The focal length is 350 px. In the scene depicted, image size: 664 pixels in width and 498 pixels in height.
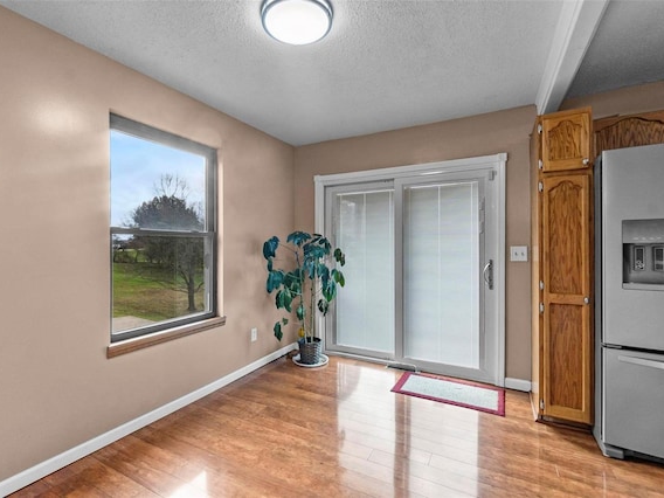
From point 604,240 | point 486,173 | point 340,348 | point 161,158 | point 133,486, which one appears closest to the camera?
point 133,486

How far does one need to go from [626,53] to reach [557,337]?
6.09 feet

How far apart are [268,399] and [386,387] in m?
1.04

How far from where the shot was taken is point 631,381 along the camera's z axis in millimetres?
2064

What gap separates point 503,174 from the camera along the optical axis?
313 cm

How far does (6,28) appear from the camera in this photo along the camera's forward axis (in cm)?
171

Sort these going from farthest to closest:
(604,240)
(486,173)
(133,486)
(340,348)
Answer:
(340,348)
(486,173)
(604,240)
(133,486)

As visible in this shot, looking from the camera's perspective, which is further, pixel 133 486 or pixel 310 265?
pixel 310 265

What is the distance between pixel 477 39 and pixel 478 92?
2.54ft

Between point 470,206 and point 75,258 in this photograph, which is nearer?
point 75,258

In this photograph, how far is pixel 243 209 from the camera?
333cm

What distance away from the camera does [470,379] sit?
10.8 ft

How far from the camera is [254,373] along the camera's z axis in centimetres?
338

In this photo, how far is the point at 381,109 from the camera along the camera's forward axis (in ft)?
10.1

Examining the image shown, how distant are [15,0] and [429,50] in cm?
224

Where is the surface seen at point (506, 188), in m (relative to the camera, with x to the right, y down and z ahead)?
(1.55, -0.54, 3.13)

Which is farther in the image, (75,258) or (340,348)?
(340,348)

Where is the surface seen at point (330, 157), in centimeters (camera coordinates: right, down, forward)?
(-3, -105, 396)

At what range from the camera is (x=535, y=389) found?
8.76ft

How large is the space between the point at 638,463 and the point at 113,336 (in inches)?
131

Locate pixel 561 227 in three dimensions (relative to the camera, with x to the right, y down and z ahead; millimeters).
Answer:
(1546, -146, 2386)

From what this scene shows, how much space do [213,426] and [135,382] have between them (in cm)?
62

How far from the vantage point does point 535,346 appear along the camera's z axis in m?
2.69
